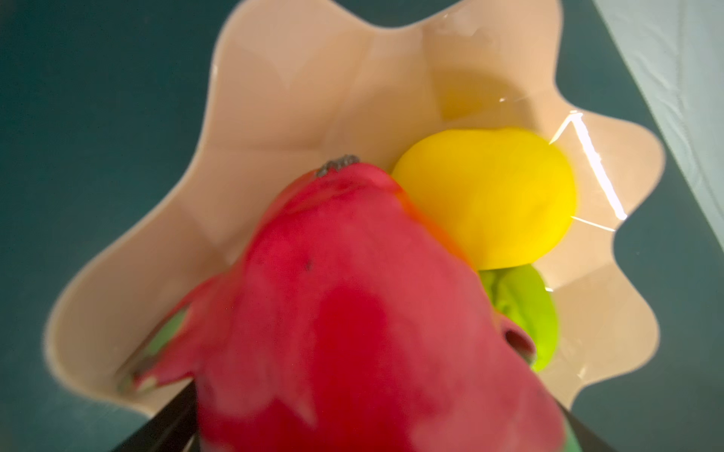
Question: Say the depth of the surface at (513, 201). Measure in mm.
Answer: Looks like 106 millimeters.

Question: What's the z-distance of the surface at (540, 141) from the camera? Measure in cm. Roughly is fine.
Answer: It's roughly 11 centimeters from the lens.

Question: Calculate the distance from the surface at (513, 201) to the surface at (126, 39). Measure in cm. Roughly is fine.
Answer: roughly 19 centimeters

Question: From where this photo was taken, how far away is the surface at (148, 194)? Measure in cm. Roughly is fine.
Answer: 12 centimeters or so.

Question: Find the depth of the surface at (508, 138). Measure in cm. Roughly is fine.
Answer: That's 11 centimeters.

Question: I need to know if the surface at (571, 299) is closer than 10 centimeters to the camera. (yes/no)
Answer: no

